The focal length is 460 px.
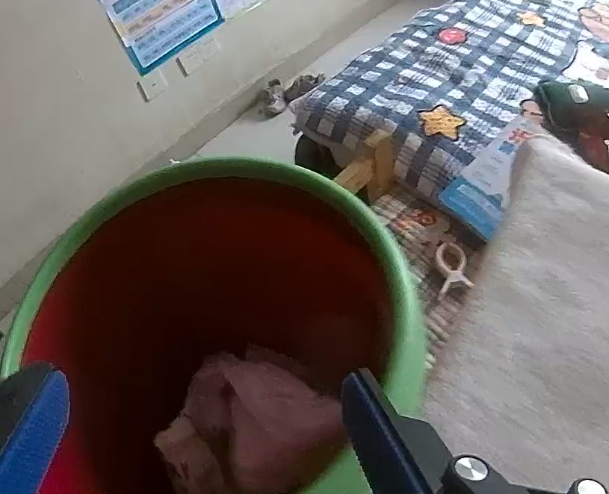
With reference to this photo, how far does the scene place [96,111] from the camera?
1.340m

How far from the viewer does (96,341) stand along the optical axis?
30.1cm

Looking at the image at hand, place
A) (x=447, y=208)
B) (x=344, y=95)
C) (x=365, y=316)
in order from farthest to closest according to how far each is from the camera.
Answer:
(x=344, y=95), (x=447, y=208), (x=365, y=316)

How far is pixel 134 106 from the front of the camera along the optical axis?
1439 millimetres

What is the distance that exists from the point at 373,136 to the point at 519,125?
29.9 cm

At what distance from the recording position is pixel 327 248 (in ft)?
0.894

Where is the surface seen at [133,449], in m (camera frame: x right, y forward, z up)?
(-0.127, 0.312, -0.158)

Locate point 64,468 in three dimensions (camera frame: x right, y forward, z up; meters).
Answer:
(-0.142, 0.230, -0.138)

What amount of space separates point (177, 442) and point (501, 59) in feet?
3.359

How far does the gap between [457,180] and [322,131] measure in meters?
0.299

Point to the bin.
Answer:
(216, 353)

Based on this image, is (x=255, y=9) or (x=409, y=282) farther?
(x=255, y=9)

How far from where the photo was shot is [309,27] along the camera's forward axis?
1.857m

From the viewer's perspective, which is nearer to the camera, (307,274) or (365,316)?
(365,316)

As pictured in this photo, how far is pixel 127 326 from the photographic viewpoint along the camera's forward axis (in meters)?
0.322

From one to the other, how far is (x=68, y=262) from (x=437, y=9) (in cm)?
119.1

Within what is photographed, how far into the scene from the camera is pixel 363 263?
24.4 centimetres

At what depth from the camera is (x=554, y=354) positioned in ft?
0.713
